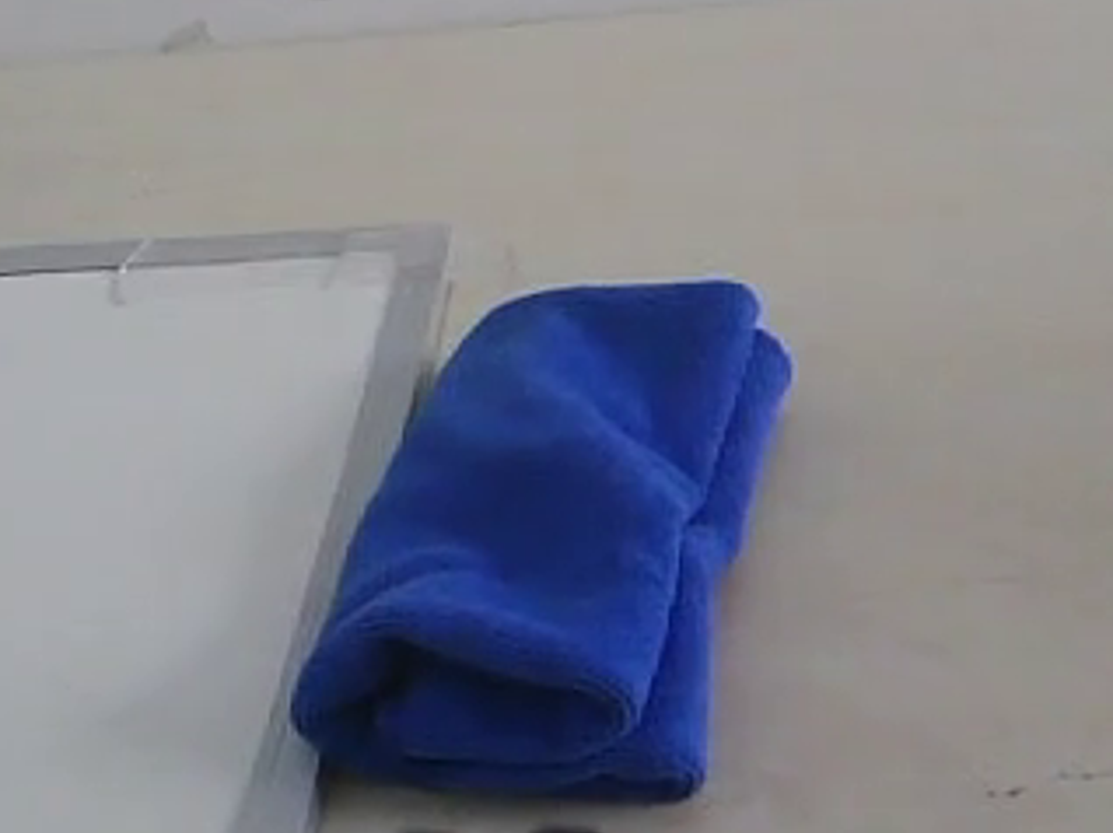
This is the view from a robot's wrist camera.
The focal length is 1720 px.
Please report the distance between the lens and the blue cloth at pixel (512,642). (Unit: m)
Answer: 0.335 metres
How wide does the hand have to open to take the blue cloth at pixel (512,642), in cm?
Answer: 8.1 centimetres
